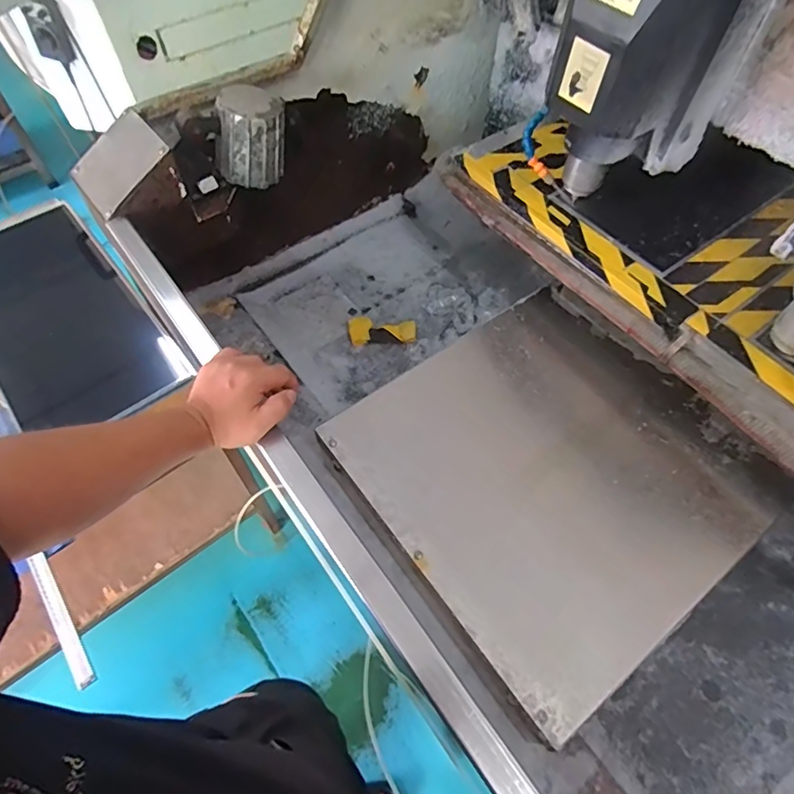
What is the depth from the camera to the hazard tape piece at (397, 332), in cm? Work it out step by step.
Edges: (347, 332), (417, 327)
Actual size across the line of sight ≈ 13.9 cm
Size in the image = √((417 − 347)² + (332 − 327)²) = 70 px
Focal length ≈ 510 px
Distance = focal length × actual size / size in the image = 510 × 13.9 / 70 = 101.3 cm
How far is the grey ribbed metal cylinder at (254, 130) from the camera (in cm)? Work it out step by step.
Edges: (248, 84), (248, 188)
Actual size across the line of sight ≈ 16.3 cm
Size in the image = 188 − 84 = 104 px
Distance = focal length × actual size / size in the image = 510 × 16.3 / 104 = 79.9 cm
